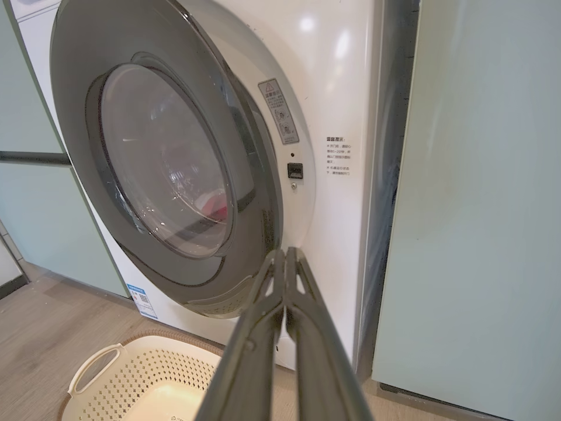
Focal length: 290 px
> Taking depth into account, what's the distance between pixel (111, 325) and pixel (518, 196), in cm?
99.3
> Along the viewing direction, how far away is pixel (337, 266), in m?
0.427
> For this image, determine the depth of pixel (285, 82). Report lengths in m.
0.335
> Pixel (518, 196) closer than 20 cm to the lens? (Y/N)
N
